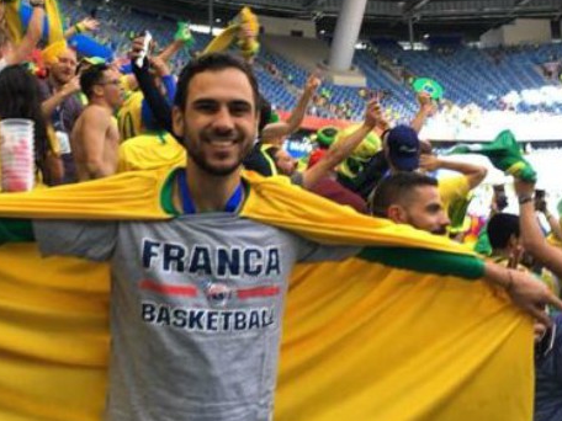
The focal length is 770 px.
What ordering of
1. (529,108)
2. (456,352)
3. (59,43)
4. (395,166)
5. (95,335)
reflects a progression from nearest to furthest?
1. (95,335)
2. (456,352)
3. (395,166)
4. (59,43)
5. (529,108)

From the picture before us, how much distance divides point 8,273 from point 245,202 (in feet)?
2.52

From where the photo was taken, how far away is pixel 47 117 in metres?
3.98

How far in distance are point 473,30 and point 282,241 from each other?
3682cm

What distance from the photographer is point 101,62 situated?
465 centimetres

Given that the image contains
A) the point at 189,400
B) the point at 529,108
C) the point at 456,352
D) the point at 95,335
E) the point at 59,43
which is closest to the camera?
the point at 189,400

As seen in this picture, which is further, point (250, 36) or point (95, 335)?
point (250, 36)

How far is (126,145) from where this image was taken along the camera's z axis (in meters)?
3.80

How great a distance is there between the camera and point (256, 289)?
7.20 feet

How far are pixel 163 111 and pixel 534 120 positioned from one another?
2769 centimetres

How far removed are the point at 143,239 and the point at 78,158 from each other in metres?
1.80

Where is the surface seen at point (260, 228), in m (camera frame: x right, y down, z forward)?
(-0.06, 0.05, 2.27)

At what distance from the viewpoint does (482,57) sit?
116 feet

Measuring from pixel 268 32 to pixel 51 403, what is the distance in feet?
106

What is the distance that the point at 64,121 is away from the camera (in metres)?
4.87

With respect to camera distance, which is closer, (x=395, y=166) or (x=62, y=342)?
(x=62, y=342)

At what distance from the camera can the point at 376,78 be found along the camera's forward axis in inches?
1298

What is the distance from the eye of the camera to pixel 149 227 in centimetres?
218

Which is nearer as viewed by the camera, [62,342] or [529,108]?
[62,342]

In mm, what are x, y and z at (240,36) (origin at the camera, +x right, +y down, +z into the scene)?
(-226, -984, 4357)

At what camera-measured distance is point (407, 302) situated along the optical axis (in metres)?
2.90

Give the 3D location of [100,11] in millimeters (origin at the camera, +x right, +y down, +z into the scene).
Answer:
(-6284, -6943, 26557)

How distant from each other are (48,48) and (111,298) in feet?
11.1
